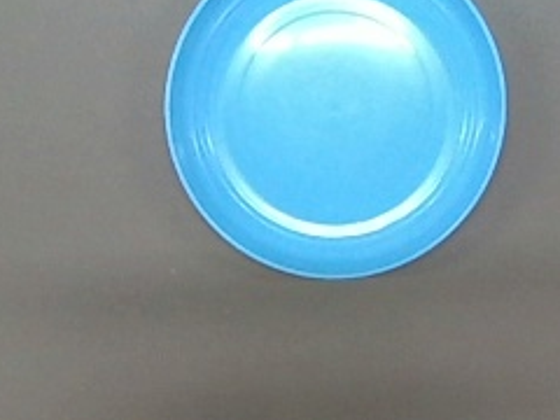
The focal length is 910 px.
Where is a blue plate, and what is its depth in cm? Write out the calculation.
Pixel: (337, 80)
Edge pixels: (166, 107), (505, 107)
Size in the image = 505 - 166 = 339 px
Real size ≈ 19.6 cm
Depth = focal length · real size / size in the image = 910 · 19.6 / 339 = 52.6 cm
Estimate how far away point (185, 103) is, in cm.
53.3
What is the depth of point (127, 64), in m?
0.547
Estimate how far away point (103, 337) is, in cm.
58.3
